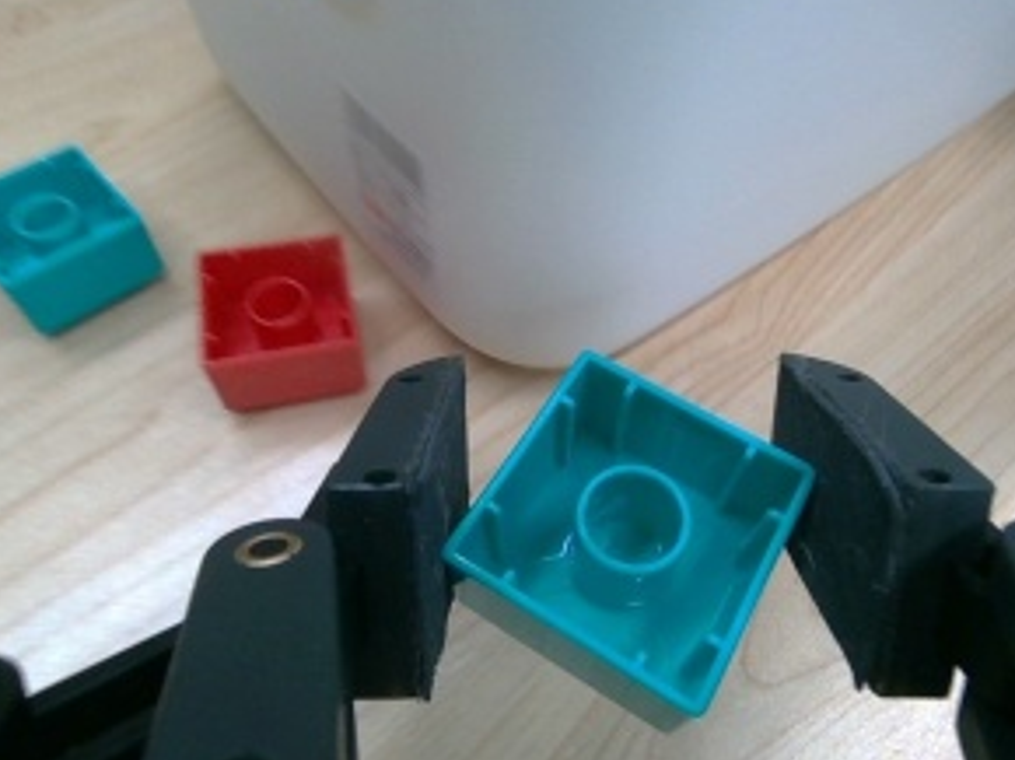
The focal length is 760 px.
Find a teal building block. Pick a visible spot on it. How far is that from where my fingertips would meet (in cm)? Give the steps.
Where the fingertips would meet: at (611, 426), depth ~ 11.4 cm
Teal building block: at (47, 225), depth ~ 17.6 cm
Ahead = object depth - fingertip depth = 17.6 - 11.4 = 6.2 cm
Right of the fingertips ~ -12.6 cm
Down from the fingertips ~ -4.2 cm
Total distance = sqrt(ahead**2 + right**2 + down**2) = sqrt(6.2**2 + (-12.6)**2 + (-4.2)**2) = 14.7 cm
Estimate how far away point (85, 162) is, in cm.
17.9
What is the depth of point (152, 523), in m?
0.158
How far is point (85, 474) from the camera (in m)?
0.162
